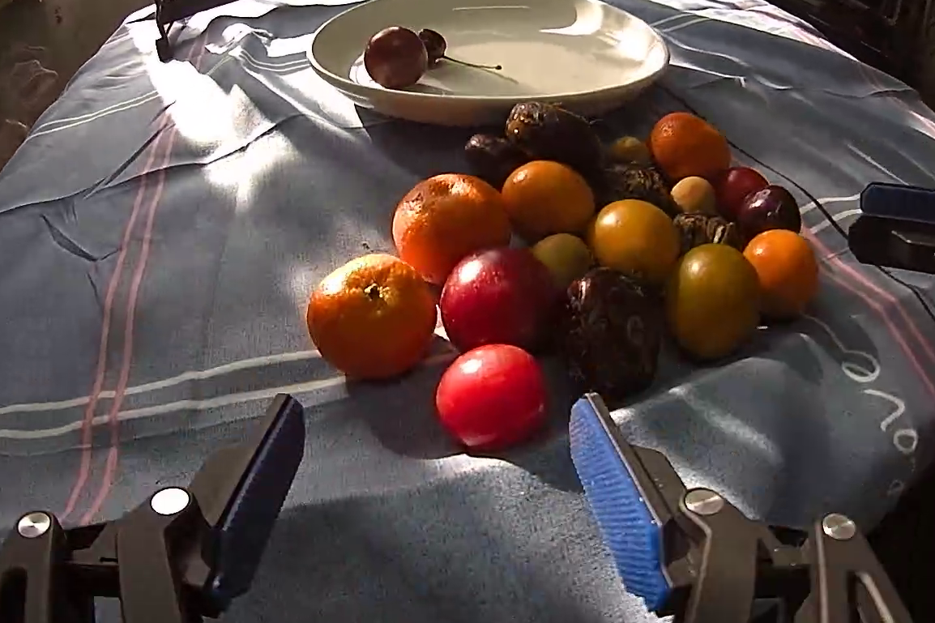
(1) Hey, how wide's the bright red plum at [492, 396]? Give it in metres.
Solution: I'd say 0.032m.
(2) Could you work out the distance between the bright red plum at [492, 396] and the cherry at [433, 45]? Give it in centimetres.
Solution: Approximately 28.4cm.
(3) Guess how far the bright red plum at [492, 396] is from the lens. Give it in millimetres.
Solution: About 132mm from the camera.
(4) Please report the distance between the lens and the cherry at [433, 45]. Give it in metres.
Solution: Maybe 0.332m.
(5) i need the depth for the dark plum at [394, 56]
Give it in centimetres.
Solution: I'd estimate 30.0cm.
